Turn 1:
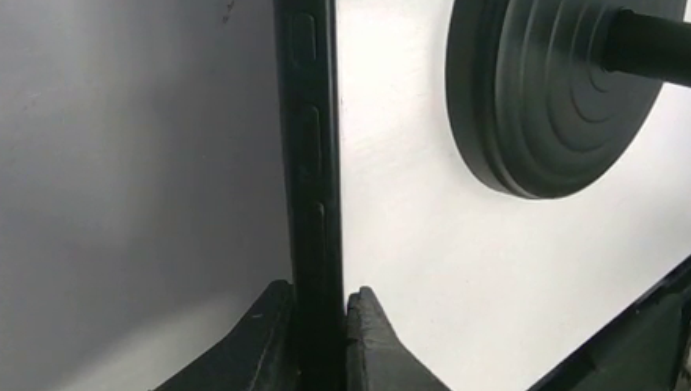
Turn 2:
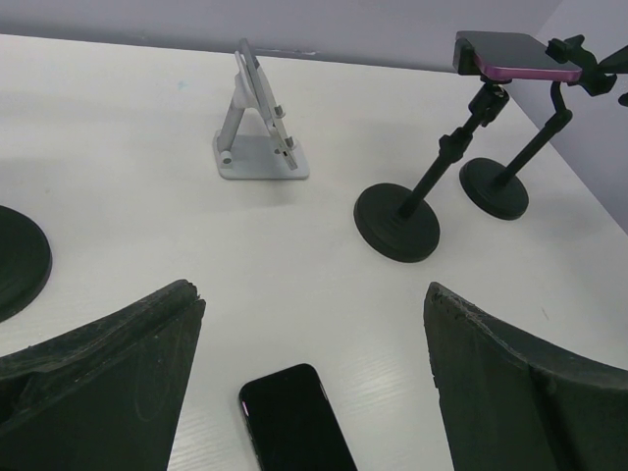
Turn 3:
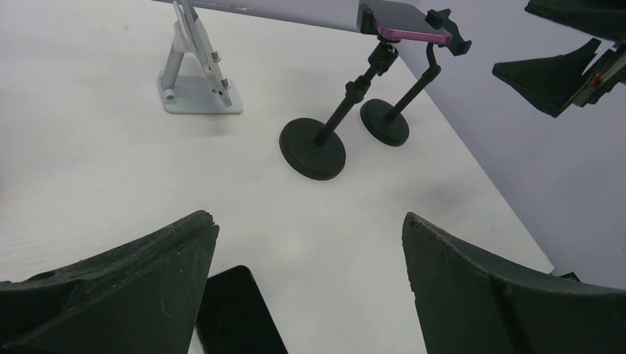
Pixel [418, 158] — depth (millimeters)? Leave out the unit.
643
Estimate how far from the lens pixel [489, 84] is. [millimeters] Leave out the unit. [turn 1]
189
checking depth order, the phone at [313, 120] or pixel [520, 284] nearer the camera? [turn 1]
phone at [313, 120]
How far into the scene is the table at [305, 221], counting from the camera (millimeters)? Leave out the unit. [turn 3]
431
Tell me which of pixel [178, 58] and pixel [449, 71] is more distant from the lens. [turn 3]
pixel [449, 71]
